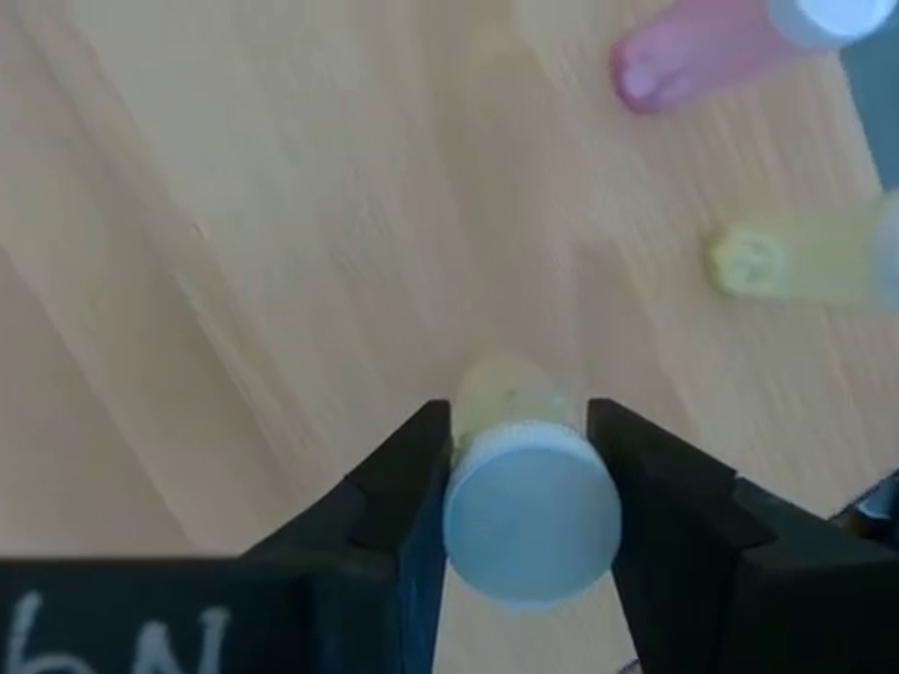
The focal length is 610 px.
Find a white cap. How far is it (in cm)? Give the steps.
Location: (532, 512)
Opposite edges: (532, 422), (532, 607)
Size in the image = 607 − 422 = 185 px
True size ≈ 2.6 cm
Depth = focal length × true size / size in the image = 610 × 2.6 / 185 = 8.6 cm
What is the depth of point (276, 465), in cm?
18.9
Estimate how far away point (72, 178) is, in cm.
16.8
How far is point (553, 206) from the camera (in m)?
0.158
